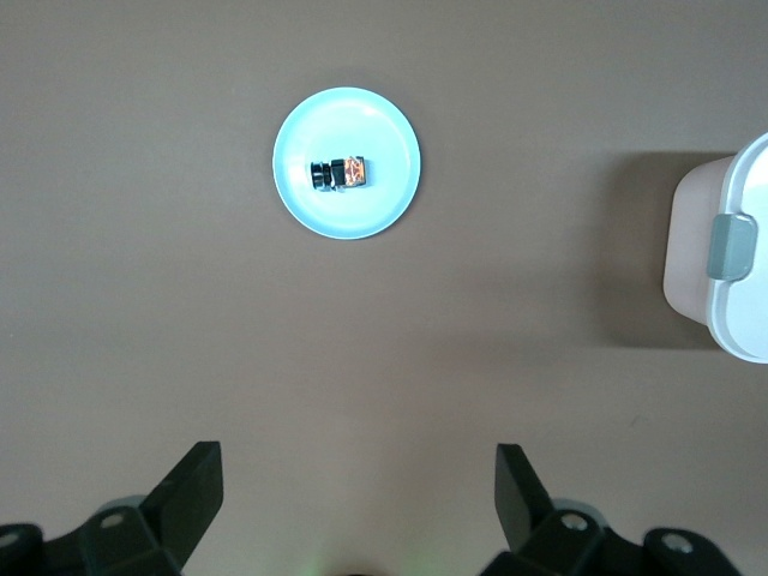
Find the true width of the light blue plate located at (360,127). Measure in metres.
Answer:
I'd estimate 0.185 m.
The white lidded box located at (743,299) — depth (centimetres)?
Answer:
Close to 46.1 cm.
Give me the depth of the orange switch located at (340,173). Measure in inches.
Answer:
That's 22.8 in.
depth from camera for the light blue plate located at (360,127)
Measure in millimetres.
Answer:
Roughly 584 mm from the viewpoint.
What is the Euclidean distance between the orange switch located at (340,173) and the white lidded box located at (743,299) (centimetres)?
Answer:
Around 45.8 cm.
